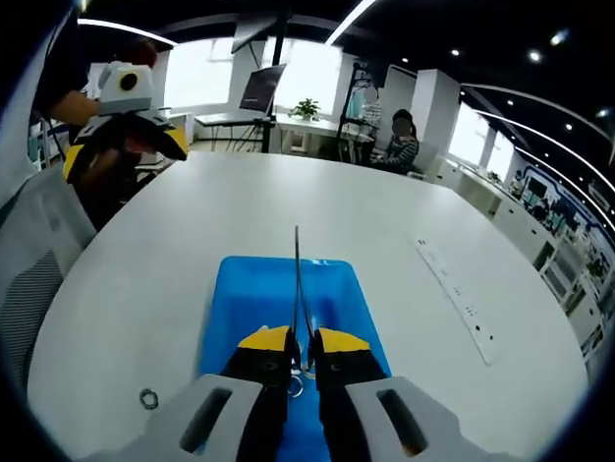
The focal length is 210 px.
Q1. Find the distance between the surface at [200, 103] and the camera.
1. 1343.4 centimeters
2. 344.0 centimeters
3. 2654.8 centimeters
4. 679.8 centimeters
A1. 2

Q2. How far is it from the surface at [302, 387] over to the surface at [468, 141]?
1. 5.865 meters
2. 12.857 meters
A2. 1

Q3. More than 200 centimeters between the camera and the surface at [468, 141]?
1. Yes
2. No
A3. 1

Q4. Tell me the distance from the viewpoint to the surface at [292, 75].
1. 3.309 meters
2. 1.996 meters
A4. 1

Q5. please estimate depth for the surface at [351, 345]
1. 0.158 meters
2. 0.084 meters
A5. 2

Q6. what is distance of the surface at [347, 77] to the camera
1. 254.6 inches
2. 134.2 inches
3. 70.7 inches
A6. 2

